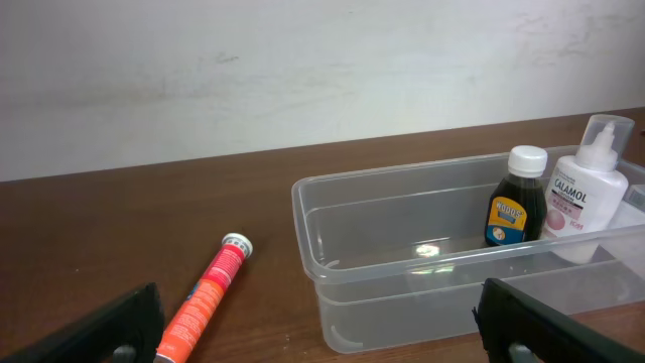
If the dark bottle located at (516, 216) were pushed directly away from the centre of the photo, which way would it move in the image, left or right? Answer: Right.
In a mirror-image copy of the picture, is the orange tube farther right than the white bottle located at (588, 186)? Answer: Yes.
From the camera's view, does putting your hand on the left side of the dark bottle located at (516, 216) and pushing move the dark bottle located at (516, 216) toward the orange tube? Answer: No.
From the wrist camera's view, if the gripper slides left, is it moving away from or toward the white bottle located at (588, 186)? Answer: Away from.
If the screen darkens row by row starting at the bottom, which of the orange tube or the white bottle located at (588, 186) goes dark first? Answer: The orange tube.
